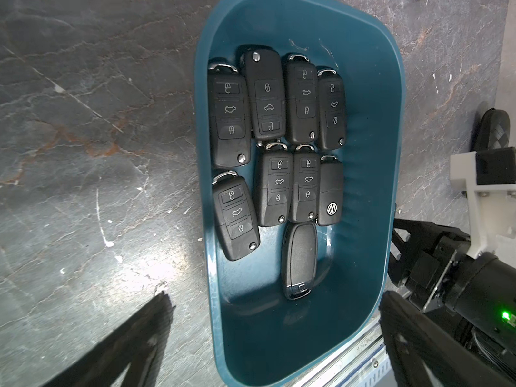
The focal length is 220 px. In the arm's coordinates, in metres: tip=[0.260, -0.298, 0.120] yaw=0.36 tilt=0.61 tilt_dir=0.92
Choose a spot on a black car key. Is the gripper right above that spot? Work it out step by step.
Black car key: pixel (234, 210)
Spot straight below the gripper: (219, 238)
Offset right in the image: about 0.012 m
Offset up in the image: about 0.020 m
Image right, in the arm's axes = (cos(yaw), sin(yaw)) = (cos(0.36), sin(0.36)) = (0.936, 0.352)
Image up, in the arm's axes = (-sin(yaw), cos(yaw)) = (-0.352, 0.936)
Move = offset right * image right + offset up * image up = 0.012 * (0.936, 0.352) + 0.020 * (-0.352, 0.936) = (0.004, 0.023) m
Target = tip + move = (0.260, -0.298) + (0.004, 0.023) = (0.264, -0.275) m
Distance to move = sqrt(0.004^2 + 0.023^2) = 0.023 m
Lined up (within 0.02 m)? 0.023 >= 0.02, so no
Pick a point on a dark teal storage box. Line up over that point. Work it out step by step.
Dark teal storage box: pixel (275, 335)
Spot straight below the gripper: (219, 238)
Offset right in the image: about 0.044 m
Offset up in the image: about -0.093 m
Image right, in the arm's axes = (cos(yaw), sin(yaw)) = (cos(0.36), sin(0.36)) = (0.936, 0.352)
Image up, in the arm's axes = (-sin(yaw), cos(yaw)) = (-0.352, 0.936)
Move = offset right * image right + offset up * image up = 0.044 * (0.936, 0.352) + (-0.093) * (-0.352, 0.936) = (0.074, -0.072) m
Target = tip + move = (0.260, -0.298) + (0.074, -0.072) = (0.334, -0.370) m
Distance to move = sqrt(0.074^2 + (-0.072)^2) = 0.103 m
Lined up already (within 0.02 m)? 0.103 >= 0.02, so no
